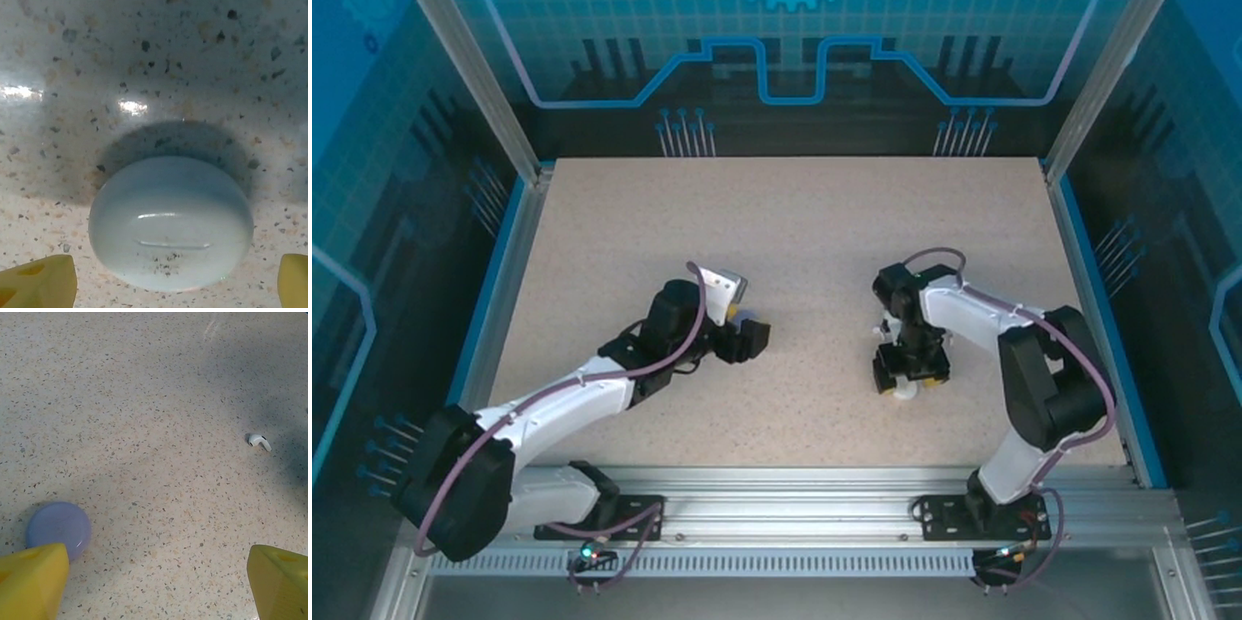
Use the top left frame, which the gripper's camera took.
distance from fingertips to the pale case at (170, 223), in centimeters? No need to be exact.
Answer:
2 centimeters from the fingertips.
